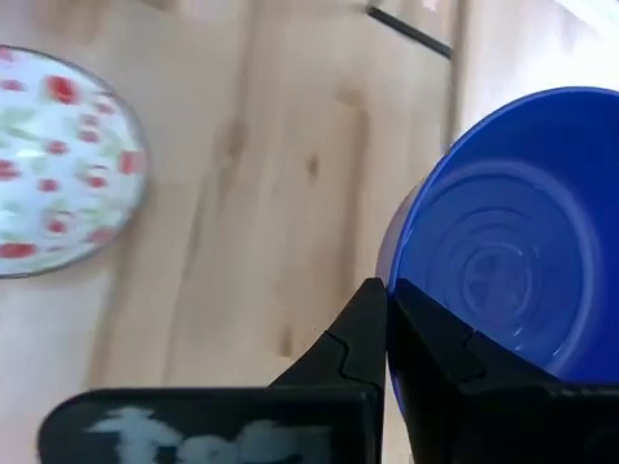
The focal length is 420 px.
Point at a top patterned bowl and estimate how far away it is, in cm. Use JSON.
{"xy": [45, 150], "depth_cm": 25.4}
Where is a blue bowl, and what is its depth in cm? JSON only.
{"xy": [565, 232], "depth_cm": 15.5}
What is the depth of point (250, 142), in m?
0.333
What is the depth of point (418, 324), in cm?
7.8
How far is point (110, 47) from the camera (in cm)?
29.1
